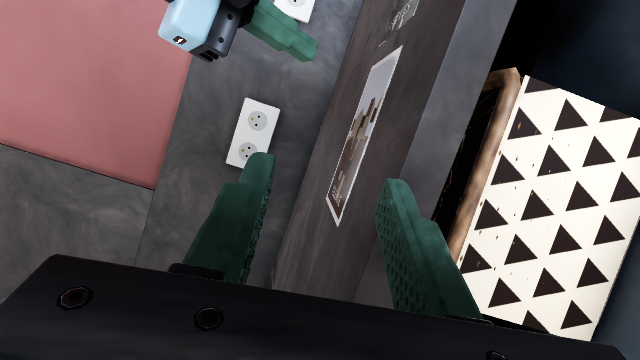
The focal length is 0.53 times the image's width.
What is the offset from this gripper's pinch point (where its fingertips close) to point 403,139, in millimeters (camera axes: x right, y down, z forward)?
(43, -25, 38)

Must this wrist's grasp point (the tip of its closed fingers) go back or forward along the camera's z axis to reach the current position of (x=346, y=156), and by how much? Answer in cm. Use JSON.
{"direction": "forward", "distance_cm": 18.9}

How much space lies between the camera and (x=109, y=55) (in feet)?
2.397

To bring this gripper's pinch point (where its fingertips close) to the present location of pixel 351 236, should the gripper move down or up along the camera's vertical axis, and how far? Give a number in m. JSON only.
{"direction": "down", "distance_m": 0.035}

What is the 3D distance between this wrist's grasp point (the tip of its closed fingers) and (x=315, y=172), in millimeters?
429

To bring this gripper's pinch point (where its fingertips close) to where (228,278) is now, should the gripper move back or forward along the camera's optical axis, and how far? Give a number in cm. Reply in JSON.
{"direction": "back", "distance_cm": 7.1}

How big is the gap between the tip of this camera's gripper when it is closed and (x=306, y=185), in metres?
0.513

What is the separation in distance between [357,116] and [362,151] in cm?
8.5

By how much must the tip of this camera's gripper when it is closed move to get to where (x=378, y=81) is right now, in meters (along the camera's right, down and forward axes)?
(0.048, -0.089, 0.153)

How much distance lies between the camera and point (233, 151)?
0.763 metres

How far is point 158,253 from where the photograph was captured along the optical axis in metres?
0.798

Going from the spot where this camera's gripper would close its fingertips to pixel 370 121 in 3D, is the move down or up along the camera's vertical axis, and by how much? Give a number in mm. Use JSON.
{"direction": "up", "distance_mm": 50}

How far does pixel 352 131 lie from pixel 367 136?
77mm

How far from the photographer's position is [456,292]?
93 mm

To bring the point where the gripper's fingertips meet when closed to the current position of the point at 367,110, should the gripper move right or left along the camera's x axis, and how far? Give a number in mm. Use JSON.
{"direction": "right", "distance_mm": 40}

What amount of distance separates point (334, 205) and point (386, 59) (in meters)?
0.137

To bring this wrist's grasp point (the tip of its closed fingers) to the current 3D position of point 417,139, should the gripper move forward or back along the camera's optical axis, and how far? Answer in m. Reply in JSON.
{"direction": "forward", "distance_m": 0.024}

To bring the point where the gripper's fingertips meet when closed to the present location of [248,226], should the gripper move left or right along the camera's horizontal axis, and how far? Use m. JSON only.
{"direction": "left", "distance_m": 0.024}

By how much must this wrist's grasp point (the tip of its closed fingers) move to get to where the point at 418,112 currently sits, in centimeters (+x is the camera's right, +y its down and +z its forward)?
(4.8, -3.8, 2.8)

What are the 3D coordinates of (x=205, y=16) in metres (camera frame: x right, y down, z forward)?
(-0.089, -0.128, 0.272)
